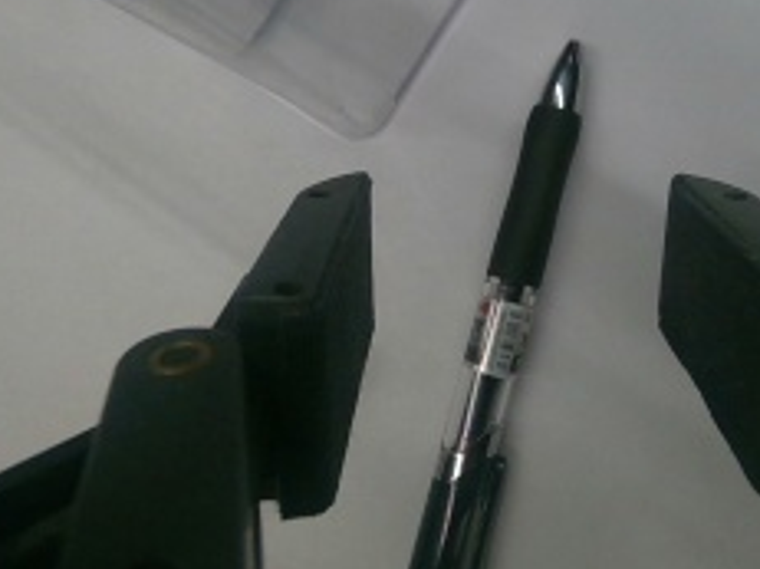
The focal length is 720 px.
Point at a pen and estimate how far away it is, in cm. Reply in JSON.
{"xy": [462, 501], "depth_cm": 14.6}
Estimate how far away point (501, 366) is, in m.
0.149
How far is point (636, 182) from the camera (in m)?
0.155
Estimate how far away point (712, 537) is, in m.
0.141
